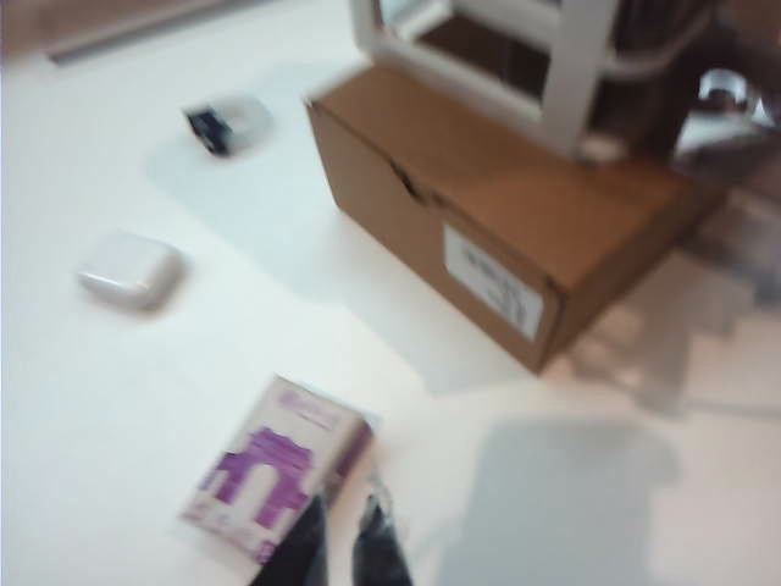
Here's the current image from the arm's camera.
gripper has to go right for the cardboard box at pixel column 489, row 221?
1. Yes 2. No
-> 1.
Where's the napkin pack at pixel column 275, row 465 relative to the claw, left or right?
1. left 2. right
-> 1.
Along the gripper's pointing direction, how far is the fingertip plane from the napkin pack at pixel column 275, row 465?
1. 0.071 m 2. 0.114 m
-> 2.
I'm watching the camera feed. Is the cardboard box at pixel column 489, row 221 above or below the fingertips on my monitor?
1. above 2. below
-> 1.
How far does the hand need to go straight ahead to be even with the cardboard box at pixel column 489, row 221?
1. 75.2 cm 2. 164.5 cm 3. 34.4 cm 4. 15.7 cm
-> 4.
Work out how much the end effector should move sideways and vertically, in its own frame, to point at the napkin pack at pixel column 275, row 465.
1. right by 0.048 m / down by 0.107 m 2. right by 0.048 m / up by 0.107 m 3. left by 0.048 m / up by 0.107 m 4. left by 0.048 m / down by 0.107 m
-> 4.
